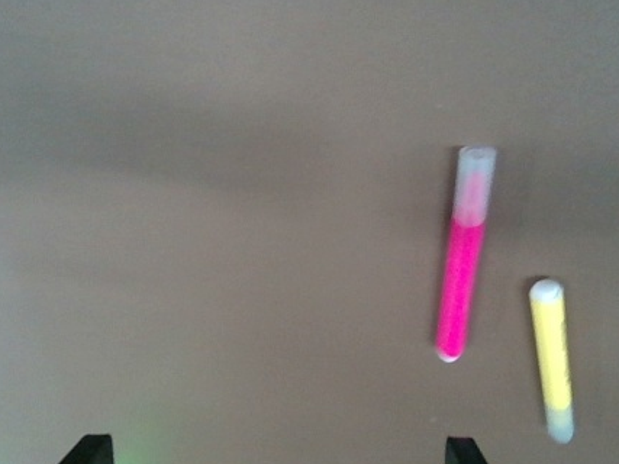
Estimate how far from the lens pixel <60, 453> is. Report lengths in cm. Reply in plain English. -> Its depth is about 45.8 centimeters.
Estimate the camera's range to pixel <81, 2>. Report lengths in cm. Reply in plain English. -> Roughly 23.6 centimeters.
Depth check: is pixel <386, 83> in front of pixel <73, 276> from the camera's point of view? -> Yep
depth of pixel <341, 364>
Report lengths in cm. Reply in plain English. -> 34.7 centimeters or so.
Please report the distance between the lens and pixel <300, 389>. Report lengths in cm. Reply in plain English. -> I'd estimate 36.6 centimeters.
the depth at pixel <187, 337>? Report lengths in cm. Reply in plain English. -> Somewhere near 35.0 centimeters.
